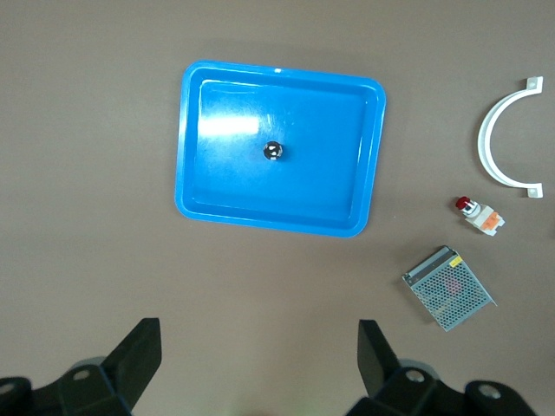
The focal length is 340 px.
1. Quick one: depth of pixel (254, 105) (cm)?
approximately 57.4 centimetres
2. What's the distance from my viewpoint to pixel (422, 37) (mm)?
approximately 548 millimetres
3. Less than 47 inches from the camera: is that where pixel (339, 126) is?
yes
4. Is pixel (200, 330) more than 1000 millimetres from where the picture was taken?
no
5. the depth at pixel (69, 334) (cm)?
approximately 66.0 centimetres
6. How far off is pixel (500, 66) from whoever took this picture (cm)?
approximately 55.1 centimetres
